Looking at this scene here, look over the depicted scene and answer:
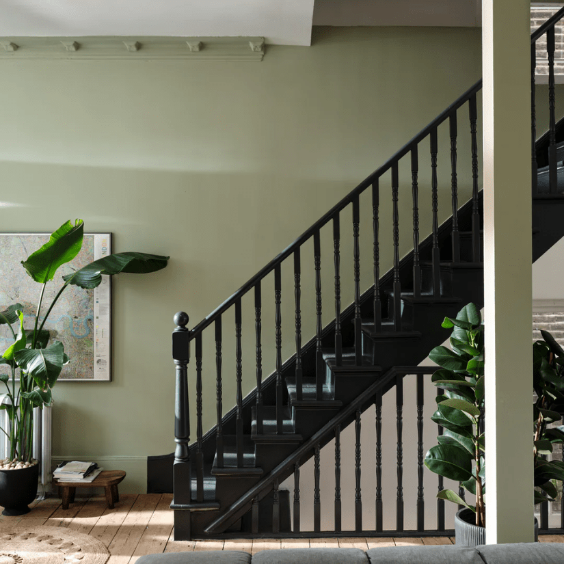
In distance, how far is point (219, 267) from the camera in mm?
4168

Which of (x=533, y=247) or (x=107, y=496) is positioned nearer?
(x=533, y=247)

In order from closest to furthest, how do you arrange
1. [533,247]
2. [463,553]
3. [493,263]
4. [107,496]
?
[463,553], [493,263], [533,247], [107,496]

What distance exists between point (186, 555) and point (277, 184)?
123 inches

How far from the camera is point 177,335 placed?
3074 millimetres

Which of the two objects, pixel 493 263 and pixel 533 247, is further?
pixel 533 247

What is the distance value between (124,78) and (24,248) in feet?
4.92

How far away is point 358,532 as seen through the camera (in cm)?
318

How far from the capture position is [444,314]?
3.16 m

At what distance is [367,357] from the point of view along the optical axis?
3334 mm

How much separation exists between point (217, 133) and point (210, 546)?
2.85 metres

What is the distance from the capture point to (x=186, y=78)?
416 centimetres

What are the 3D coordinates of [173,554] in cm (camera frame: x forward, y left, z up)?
(145, 29, -73)

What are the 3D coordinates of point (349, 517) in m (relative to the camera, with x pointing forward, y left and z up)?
(4.02, -0.50, -1.74)

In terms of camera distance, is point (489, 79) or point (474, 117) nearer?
point (489, 79)

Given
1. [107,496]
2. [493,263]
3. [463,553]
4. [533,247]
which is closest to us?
[463,553]

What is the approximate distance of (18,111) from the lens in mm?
4137

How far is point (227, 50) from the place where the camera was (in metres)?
4.12

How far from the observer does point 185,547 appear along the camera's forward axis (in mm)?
3029

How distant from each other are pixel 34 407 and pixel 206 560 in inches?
104

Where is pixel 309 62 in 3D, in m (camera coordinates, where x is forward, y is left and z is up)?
(4.17, -0.21, 1.69)

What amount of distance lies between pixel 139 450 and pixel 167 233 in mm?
1669

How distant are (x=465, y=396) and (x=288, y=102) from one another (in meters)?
2.66
